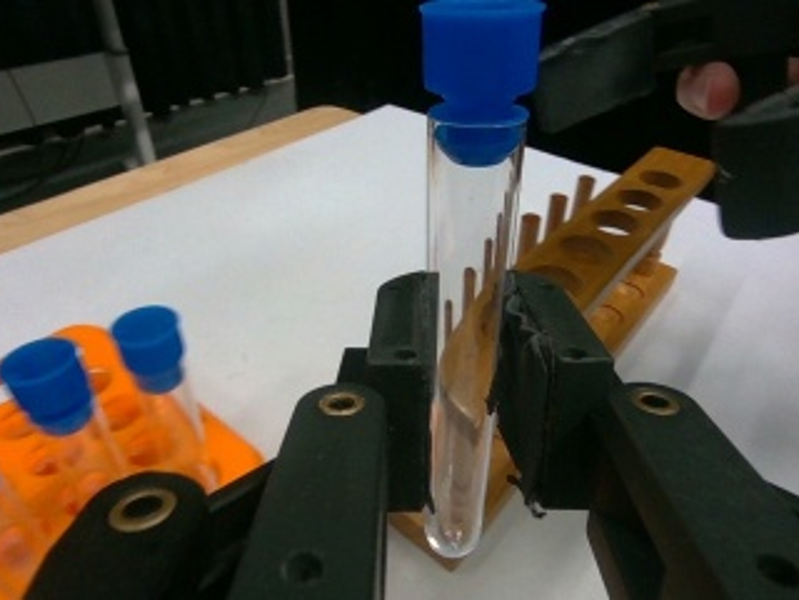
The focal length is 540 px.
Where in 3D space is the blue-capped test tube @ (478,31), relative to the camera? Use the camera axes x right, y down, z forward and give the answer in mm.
[7, -29, 59]
